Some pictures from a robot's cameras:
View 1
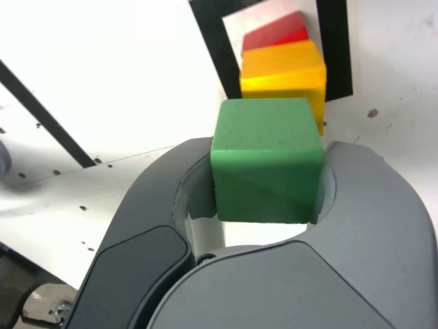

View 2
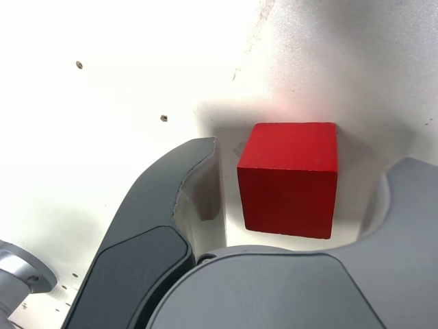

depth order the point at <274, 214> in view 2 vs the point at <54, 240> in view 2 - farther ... the point at <54, 240> in view 2
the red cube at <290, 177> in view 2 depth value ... 104 millimetres
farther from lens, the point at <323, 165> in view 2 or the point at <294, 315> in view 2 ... the point at <323, 165> in view 2
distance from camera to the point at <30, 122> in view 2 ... 200 millimetres
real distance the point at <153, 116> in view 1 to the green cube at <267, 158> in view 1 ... 179 millimetres
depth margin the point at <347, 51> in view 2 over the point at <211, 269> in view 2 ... 51 millimetres
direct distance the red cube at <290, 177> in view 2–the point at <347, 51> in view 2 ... 58 millimetres
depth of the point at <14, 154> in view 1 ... 304 millimetres
